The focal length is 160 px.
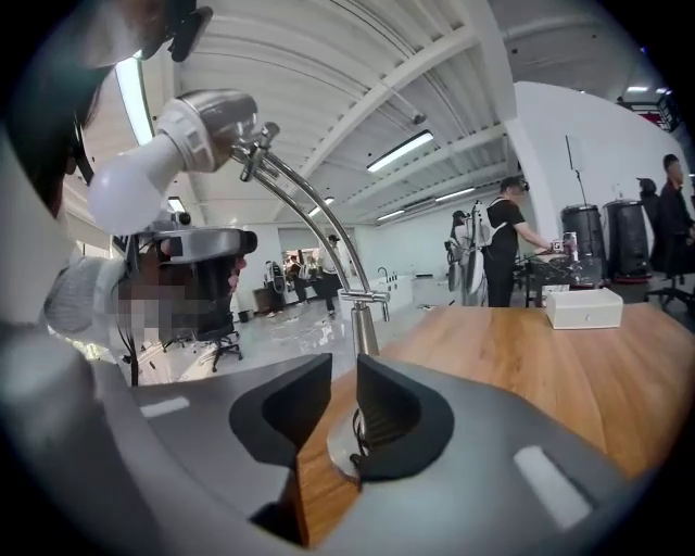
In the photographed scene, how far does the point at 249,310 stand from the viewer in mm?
4486

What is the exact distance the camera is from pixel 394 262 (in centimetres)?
612.6

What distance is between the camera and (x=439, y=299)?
130.61 inches

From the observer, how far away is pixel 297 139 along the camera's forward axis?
2039 mm

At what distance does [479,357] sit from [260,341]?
10.568ft

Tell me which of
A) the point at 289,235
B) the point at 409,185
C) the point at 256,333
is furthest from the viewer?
the point at 289,235

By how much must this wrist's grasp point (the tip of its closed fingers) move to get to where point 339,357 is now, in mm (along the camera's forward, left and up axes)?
(1822, 38, -1049)

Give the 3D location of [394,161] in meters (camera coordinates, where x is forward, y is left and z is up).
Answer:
(2.998, -1.102, 2.336)

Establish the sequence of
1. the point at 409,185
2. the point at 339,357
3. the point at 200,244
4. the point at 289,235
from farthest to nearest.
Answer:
the point at 289,235 > the point at 409,185 > the point at 339,357 > the point at 200,244

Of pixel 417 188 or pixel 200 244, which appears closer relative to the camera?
pixel 200 244

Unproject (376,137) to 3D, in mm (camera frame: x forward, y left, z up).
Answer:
(2228, -553, 2215)

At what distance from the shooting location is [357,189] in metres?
4.28

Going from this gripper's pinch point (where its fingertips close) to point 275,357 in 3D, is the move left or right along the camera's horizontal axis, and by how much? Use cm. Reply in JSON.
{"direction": "left", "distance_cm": 96.5}

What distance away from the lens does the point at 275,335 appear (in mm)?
2950

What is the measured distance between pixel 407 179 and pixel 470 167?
174.7 centimetres

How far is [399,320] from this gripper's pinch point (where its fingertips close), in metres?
2.87

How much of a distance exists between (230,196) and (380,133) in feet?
11.17

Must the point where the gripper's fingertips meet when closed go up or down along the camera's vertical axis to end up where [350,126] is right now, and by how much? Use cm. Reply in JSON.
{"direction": "up", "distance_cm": 191.9}

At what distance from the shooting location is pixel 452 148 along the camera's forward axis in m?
2.35

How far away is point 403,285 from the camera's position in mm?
3405

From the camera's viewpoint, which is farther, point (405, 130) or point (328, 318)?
point (328, 318)

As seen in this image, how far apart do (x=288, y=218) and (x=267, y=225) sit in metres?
0.71

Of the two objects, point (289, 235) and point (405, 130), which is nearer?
point (405, 130)

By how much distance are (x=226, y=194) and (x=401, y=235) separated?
560.5cm

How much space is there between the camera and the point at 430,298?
3505 millimetres

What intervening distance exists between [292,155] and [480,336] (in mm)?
3237

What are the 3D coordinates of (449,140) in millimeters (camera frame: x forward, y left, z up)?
(2250, -1995, 2456)
